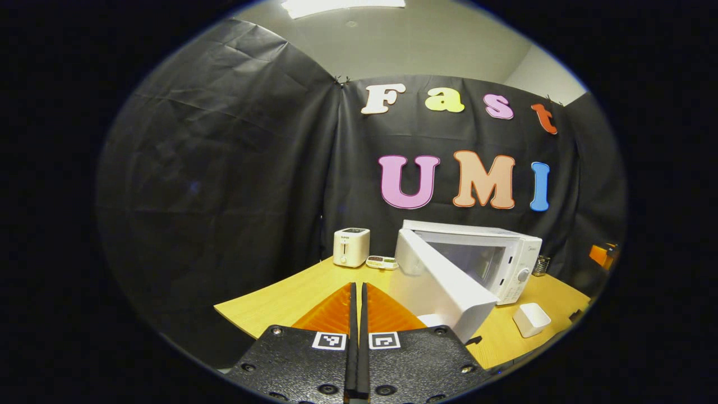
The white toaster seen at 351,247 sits 699 millimetres from the camera.
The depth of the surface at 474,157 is 702 millimetres.
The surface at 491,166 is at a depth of 670 millimetres.
